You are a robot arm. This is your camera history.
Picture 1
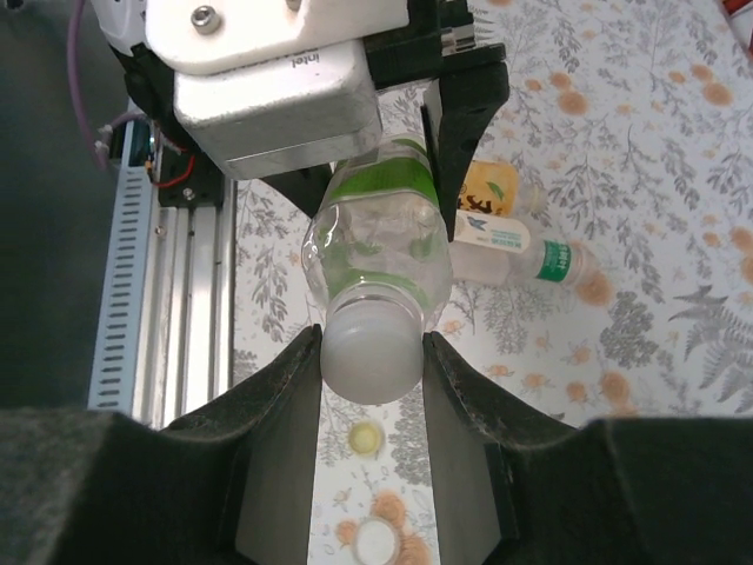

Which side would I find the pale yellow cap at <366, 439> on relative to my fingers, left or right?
left
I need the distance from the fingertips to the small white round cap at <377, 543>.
12.6 inches
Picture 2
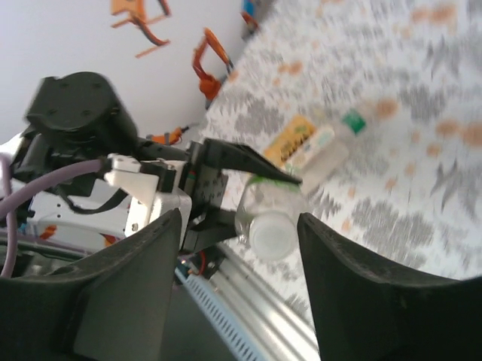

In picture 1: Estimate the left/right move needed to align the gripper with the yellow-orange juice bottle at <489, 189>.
right 4.4 inches
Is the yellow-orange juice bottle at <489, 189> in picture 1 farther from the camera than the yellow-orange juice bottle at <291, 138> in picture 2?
nope
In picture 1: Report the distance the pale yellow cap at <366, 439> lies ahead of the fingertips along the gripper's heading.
3.2 inches
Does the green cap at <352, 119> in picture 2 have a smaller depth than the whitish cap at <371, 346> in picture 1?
nope
